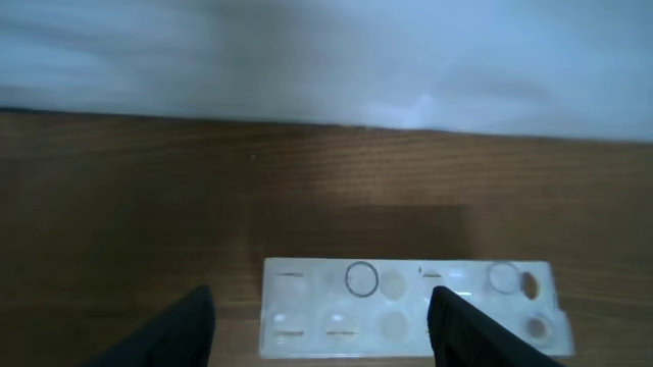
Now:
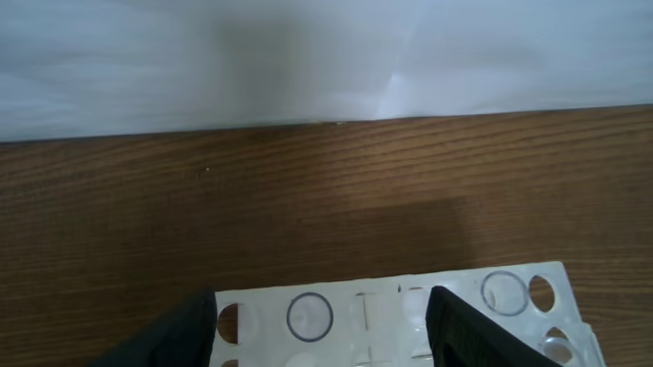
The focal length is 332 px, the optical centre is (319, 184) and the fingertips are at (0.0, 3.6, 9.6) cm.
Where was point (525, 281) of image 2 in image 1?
[519, 273]
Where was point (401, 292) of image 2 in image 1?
[421, 272]
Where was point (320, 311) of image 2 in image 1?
[369, 275]
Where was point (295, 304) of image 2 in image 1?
[352, 268]
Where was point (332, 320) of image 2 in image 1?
[377, 283]
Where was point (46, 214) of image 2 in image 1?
[109, 181]
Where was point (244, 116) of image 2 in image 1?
[287, 114]
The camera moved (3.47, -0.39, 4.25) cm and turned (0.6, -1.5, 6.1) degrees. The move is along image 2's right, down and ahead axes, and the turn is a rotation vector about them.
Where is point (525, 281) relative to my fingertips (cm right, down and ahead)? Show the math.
In image 1: (519, 273)
Lens distortion: small
With the camera's turn undone = (519, 273) rotated by (-0.6, 1.5, -6.1) degrees = (540, 256)
Disparity in y = 256 - 281 = -25 px
Pixels from centre = 256 - 184 = 72 px
Depth = (focal length * move down - pixels from centre * move ahead) / disparity = (332 * (-0.39) - 72 * 4.25) / (-25) = (-129.48 - 306) / (-25) = -435.48 / (-25) = 17.4 cm
Right of the camera: about 10.9 cm
Down from the camera: about 5.2 cm
From the fingertips = (right, down, depth) - fingertips = (10.9, 5.2, 17.4) - (0.0, 3.6, 9.6) = (10.9, 1.6, 7.8) cm
Would closing now pinch that exact spot? no
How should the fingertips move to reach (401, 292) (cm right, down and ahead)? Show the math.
In image 1: (421, 272)
Lens distortion: small
With the camera's turn undone = (421, 272) rotated by (-0.6, 1.5, -6.1) degrees = (440, 265)
Disparity in x = 440 - 401 = 39 px
Pixels from centre = 440 - 319 = 121 px
Depth = (focal length * move right - pixels from centre * move ahead) / disparity = (332 * 3.47 - 121 * 4.25) / 39 = (1152.04 - 514.25) / 39 = 637.79 / 39 = 16.4 cm
Right of the camera = (x - centre x) * depth / focal length = (401 - 319) * 16.4 / 332 = 4.1 cm
Down from the camera = (y - centre y) * depth / focal length = (292 - 184) * 16.4 / 332 = 5.3 cm
From the fingertips = (right, down, depth) - fingertips = (4.1, 5.3, 16.4) - (0.0, 3.6, 9.6) = (4.1, 1.7, 6.8) cm
Would closing now pinch that exact spot? no
